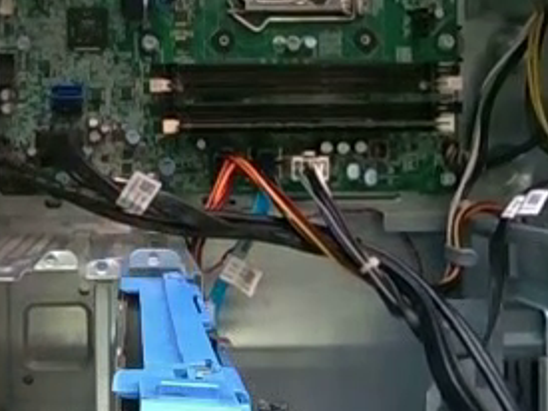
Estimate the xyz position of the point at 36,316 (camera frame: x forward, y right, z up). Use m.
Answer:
(0.416, -0.128, -0.060)

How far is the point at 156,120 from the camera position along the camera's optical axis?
40.4 cm

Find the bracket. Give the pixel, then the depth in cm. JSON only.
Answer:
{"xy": [180, 396], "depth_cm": 13.9}

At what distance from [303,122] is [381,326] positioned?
12.4 centimetres

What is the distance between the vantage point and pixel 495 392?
1.148 feet

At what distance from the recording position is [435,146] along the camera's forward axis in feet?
1.43

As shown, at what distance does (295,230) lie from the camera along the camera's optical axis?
37.7 centimetres

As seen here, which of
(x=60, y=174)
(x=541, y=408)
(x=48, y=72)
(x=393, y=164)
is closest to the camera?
(x=541, y=408)

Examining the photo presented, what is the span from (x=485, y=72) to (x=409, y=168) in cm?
6.9

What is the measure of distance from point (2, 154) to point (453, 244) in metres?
0.23

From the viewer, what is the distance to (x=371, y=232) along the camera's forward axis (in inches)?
17.38

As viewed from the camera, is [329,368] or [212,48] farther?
[329,368]

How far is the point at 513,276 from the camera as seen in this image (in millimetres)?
386

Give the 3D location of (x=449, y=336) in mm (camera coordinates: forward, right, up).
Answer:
(363, 73, -56)

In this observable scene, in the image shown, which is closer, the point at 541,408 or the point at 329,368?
the point at 541,408

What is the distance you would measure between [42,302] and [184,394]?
29.7cm

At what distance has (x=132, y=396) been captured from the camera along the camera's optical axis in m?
0.14

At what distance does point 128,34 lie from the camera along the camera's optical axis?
0.40 metres
